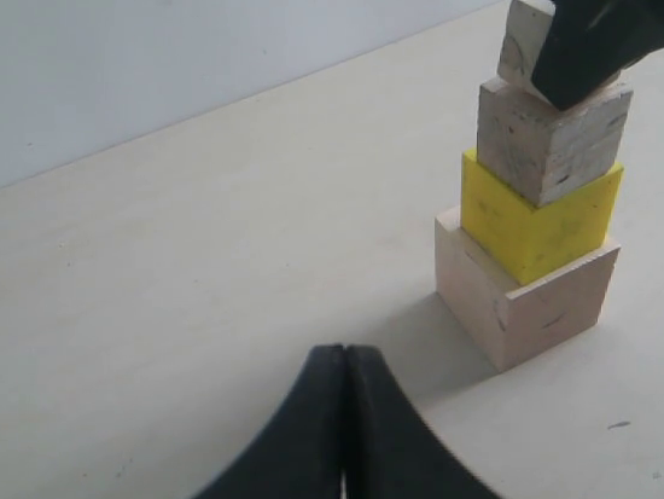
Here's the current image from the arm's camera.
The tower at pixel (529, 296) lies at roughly 34.0 cm from the camera.
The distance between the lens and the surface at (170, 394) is 41.4 cm.
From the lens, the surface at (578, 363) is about 38.9 cm away.
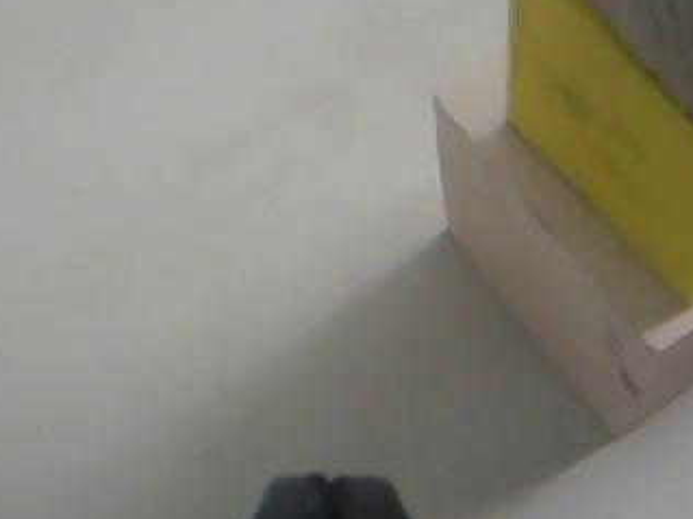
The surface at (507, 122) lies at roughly 24.6 cm from the camera.
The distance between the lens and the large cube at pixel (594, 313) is 24.2 cm.
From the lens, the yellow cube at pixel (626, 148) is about 20.2 cm away.
